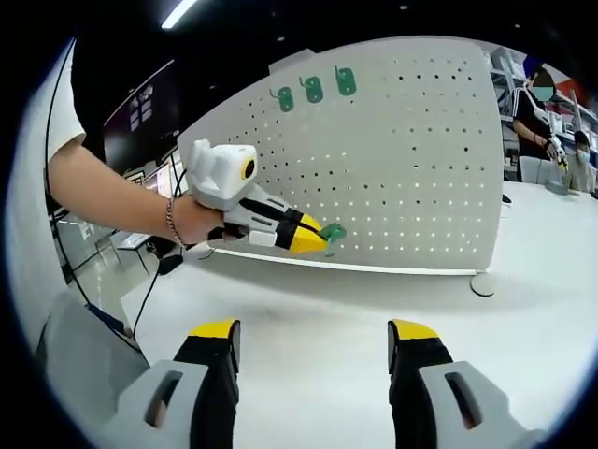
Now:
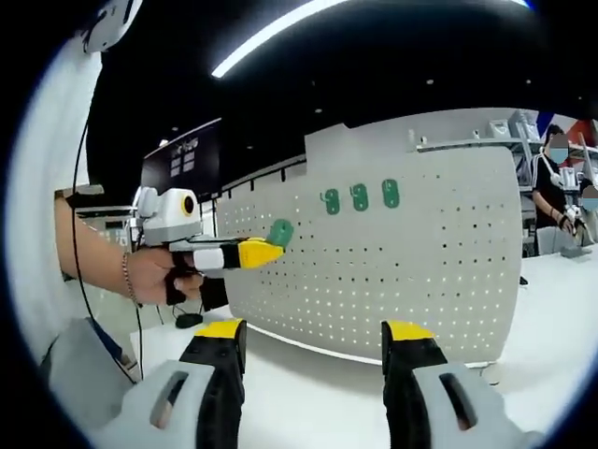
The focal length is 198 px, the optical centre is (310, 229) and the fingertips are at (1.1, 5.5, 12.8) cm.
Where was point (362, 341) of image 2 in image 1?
[339, 251]
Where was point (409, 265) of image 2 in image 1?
[377, 169]
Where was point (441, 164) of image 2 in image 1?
[400, 50]
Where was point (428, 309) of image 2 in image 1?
[403, 217]
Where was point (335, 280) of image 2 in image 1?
[301, 192]
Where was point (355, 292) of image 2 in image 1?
[323, 203]
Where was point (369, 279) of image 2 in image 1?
[336, 188]
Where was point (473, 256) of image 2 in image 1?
[447, 161]
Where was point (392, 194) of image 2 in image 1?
[348, 81]
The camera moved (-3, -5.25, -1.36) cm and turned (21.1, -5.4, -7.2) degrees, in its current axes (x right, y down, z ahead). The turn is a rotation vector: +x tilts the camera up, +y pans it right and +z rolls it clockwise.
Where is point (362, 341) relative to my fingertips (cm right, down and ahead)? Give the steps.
Match in image 1: (339, 251)
Lens distortion: too large to triangulate
Estimated depth ≈ 32.4 cm
Right of the camera ≈ 9.7 cm
Down from the camera ≈ 21.4 cm
Offset = (right, down, depth) - fingertips = (9.7, 21.4, 32.4) - (1.1, 5.5, 12.8) = (8.6, 15.9, 19.6) cm
If I closed now, would that point be between the fingertips? no
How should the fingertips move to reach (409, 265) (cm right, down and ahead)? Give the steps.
Match in image 1: (377, 169)
Lens distortion: too large to triangulate
Estimated depth ≈ 27.5 cm
Right of the camera ≈ 15.2 cm
Down from the camera ≈ 5.5 cm
Offset = (right, down, depth) - fingertips = (15.2, 5.5, 27.5) - (1.1, 5.5, 12.8) = (14.1, 0.0, 14.7) cm
If I closed now, would that point be between the fingertips? no
